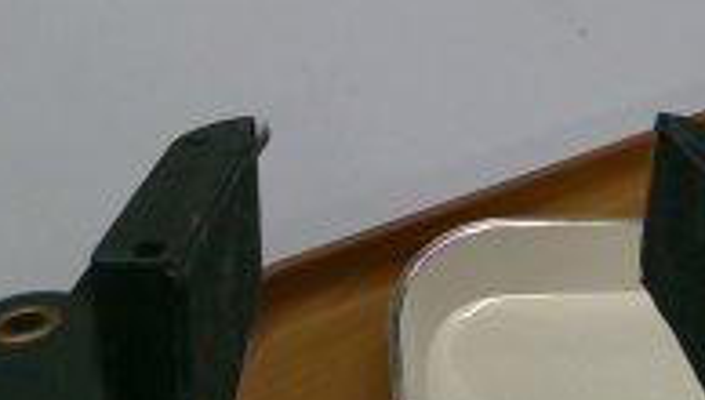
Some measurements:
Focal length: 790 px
In camera coordinates, pixel <219, 1> has a depth of 27.8 cm.
Along the camera's viewing axis, pixel <143, 307> is 7.1 cm out.
From pixel <143, 307> to pixel <99, 92> it is 18.4 cm.
The distance between the lens and pixel <34, 249> is 19.6 cm.
Pixel <517, 143> appears at a camera distance of 23.0 cm.
